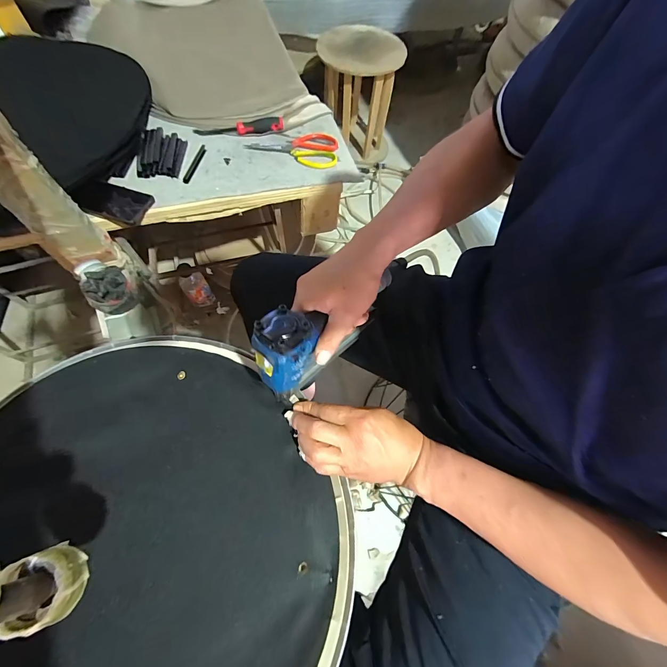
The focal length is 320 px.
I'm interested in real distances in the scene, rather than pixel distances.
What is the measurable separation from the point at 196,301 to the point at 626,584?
3.452ft

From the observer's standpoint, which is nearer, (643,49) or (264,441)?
(643,49)

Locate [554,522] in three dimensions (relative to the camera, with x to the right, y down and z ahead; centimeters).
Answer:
(19.7, 16.9, 28.9)

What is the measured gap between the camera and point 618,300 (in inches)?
7.99

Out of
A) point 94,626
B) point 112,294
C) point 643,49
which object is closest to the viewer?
point 643,49

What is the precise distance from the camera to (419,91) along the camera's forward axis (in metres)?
1.51

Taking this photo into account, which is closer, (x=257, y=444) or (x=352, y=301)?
(x=352, y=301)

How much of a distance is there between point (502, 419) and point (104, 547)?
43.1cm

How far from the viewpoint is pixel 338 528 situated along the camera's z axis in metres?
0.36

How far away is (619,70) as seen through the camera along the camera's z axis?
20.6 centimetres

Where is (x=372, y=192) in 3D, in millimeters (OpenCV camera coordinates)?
(161, -580, 1324)

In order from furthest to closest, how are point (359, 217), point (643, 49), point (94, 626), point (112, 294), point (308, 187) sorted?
point (359, 217), point (308, 187), point (112, 294), point (94, 626), point (643, 49)

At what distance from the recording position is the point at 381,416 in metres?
0.37

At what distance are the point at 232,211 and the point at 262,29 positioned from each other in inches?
34.14

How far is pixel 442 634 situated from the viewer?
333 mm

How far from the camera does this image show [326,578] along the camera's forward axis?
335 millimetres

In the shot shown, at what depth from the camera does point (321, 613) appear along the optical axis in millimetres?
317

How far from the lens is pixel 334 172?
2.286ft

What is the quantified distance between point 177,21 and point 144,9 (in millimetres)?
106

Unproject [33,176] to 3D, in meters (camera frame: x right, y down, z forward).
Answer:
(-0.396, -0.208, 0.426)

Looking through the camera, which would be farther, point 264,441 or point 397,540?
point 397,540

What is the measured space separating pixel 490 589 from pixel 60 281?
1345 millimetres

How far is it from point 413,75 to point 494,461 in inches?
65.96
